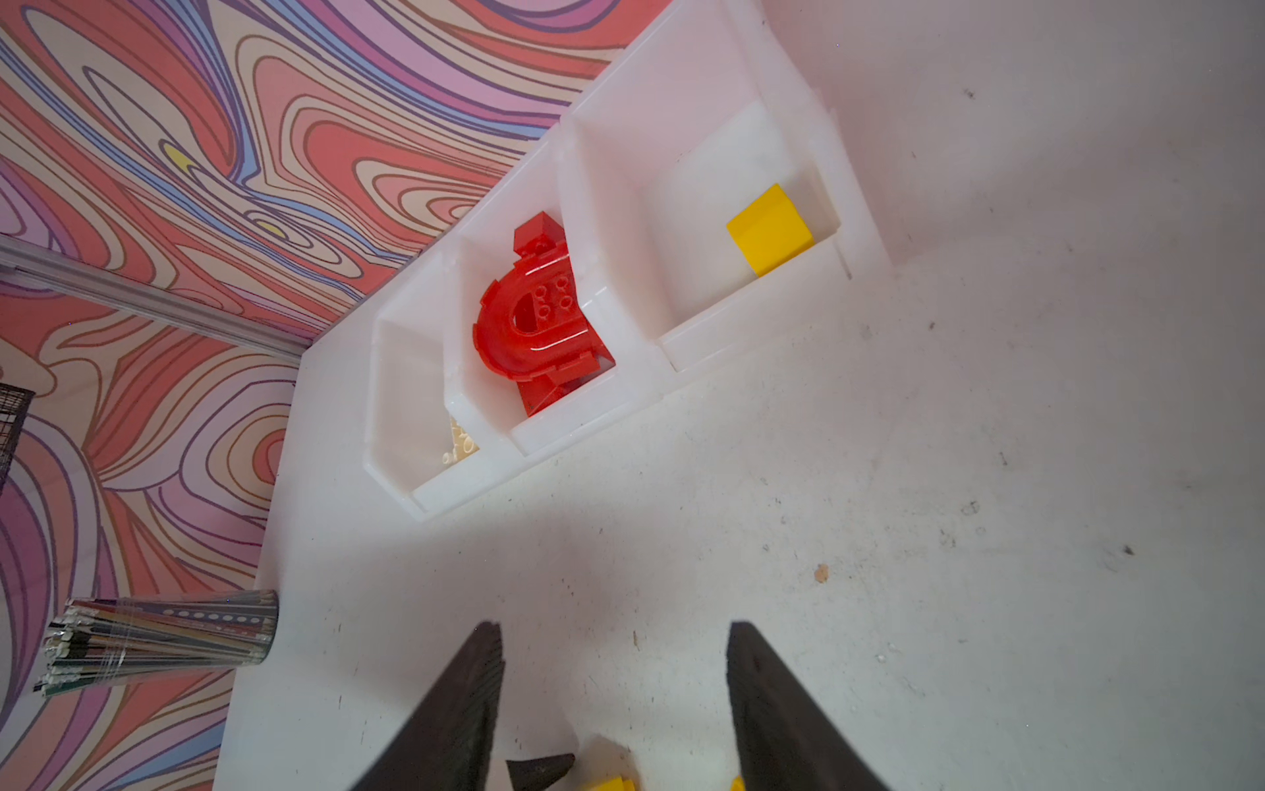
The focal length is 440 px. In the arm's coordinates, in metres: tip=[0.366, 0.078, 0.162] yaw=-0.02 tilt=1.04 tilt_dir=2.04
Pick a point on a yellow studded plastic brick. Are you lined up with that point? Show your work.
Yellow studded plastic brick: pixel (771, 232)
Where the gripper would land, going straight down: (805, 615)
Error right in the picture ~ 0.023 m, ignoring height (the point only appears left of the landing spot because of the viewpoint)
Error up in the picture ~ 0.171 m
Picture right, in the arm's axes = (cos(yaw), sin(yaw)) = (cos(-0.02), sin(-0.02)) = (1.000, -0.020)
Picture up, in the arm's axes = (-sin(yaw), cos(yaw)) = (0.020, 1.000)
Move = error right * picture right + error up * picture up = 0.023 * (1.000, -0.020) + 0.171 * (0.020, 1.000) = (0.026, 0.171) m
New position = tip + move = (0.366, 0.078) + (0.026, 0.171) = (0.392, 0.249) m
Length of the move = sqrt(0.026**2 + 0.171**2) = 0.173 m
Lined up (within 0.02 m)? 0.173 >= 0.02, so no
